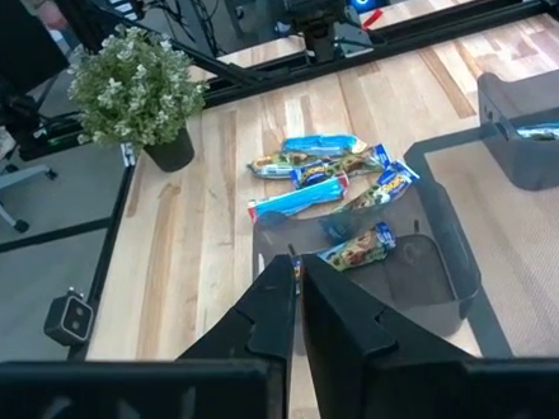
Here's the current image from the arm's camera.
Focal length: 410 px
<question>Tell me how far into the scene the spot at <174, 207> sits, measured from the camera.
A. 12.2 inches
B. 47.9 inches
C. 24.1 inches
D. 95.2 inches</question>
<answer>C</answer>
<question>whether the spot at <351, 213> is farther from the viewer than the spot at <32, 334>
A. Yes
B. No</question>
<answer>B</answer>
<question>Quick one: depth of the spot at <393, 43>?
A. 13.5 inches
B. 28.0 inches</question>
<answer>B</answer>
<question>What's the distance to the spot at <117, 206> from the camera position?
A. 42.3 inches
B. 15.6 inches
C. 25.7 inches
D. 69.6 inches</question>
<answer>C</answer>
